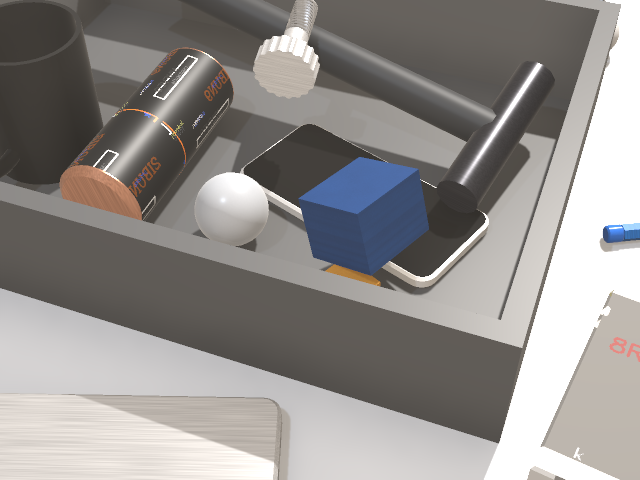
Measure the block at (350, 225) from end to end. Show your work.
True size ≈ 7.0 cm
Edges: (312, 252), (419, 178)
Apparent size = √((419 − 312)² + (252 − 178)²) = 130 px
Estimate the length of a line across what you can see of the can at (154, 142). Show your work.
True size ≈ 5.2 cm
Edges: (118, 110), (183, 167)
Apparent size = √((183 − 118)² + (167 − 110)²) = 86 px
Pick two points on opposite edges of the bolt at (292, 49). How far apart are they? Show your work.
True size ≈ 3.1 cm
Edges: (259, 49), (312, 49)
Apparent size = 312 − 259 = 53 px
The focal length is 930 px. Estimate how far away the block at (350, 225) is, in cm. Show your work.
Depth = focal length × true size / apparent size = 930 × 7.0 / 130 = 50.1 cm
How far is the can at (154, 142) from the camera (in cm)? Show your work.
Depth = focal length × true size / apparent size = 930 × 5.2 / 86 = 56.2 cm
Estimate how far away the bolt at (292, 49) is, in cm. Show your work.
Depth = focal length × true size / apparent size = 930 × 3.1 / 53 = 54.4 cm
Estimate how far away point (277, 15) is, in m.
0.60
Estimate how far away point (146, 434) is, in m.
0.44
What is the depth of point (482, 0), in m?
0.62
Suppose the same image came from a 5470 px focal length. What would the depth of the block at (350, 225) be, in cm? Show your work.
Depth = focal length × true size / apparent size = 5470 × 7.0 / 130 = 294.5 cm
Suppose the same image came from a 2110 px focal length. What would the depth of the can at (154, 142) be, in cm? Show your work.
Depth = focal length × true size / apparent size = 2110 × 5.2 / 86 = 127.6 cm
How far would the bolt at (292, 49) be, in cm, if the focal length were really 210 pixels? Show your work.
Depth = focal length × true size / apparent size = 210 × 3.1 / 53 = 12.3 cm
